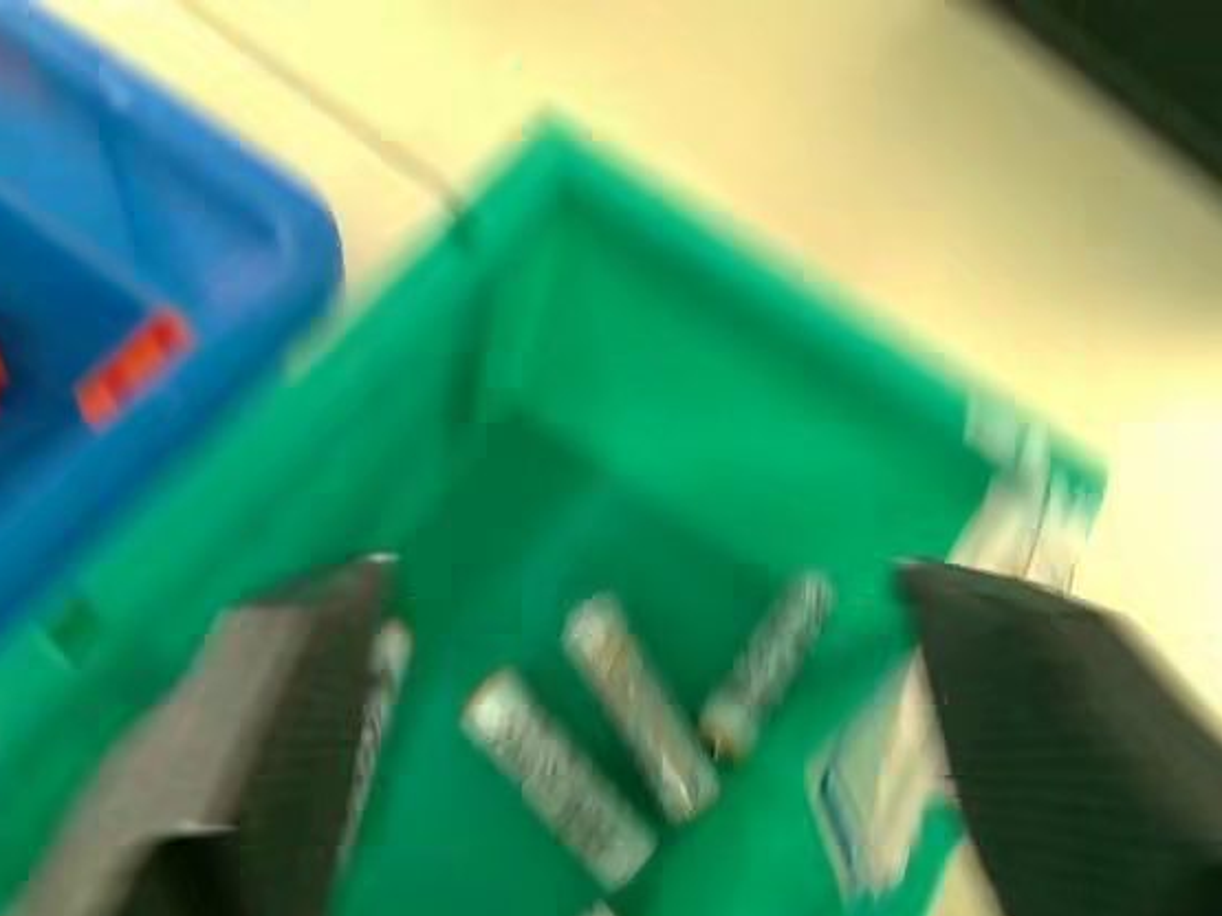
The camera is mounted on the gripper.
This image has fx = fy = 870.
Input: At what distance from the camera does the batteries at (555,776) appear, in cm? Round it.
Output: 19 cm
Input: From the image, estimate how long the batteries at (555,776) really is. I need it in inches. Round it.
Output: 2 in
